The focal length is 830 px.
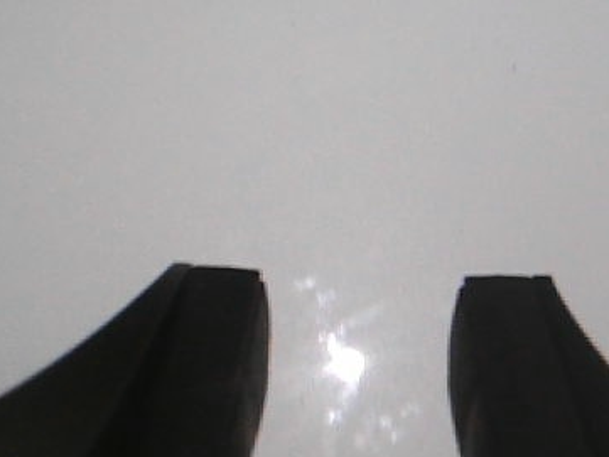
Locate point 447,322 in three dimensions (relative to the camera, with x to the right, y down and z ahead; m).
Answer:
(0.075, 0.049, 0.436)

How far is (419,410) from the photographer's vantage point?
410 millimetres

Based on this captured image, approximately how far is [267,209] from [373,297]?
93mm

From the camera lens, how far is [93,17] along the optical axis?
654 millimetres

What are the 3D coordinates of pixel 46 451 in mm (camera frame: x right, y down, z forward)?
(-22, 19, 75)

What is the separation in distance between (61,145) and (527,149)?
0.308 metres

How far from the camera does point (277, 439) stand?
41.6cm

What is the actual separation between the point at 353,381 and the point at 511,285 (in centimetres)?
32.1

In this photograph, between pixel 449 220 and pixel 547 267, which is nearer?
pixel 547 267

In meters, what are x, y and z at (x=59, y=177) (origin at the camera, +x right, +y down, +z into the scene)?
(-0.158, -0.034, 0.552)

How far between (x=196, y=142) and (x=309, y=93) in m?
0.083

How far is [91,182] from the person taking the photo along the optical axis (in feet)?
1.785

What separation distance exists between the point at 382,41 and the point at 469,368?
0.507 meters

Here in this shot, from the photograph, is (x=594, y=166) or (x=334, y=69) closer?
(x=594, y=166)

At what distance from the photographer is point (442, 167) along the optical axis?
1.641 feet

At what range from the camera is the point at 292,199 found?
1.659ft

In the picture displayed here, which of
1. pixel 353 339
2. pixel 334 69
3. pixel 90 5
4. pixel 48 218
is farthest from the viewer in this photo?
pixel 90 5

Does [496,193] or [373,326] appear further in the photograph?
[496,193]

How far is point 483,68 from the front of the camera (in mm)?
547

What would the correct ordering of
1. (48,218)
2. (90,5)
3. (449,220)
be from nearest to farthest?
(449,220) → (48,218) → (90,5)

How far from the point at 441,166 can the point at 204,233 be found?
0.486ft

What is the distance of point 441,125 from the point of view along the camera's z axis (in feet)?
1.712

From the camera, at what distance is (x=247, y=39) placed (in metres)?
0.608
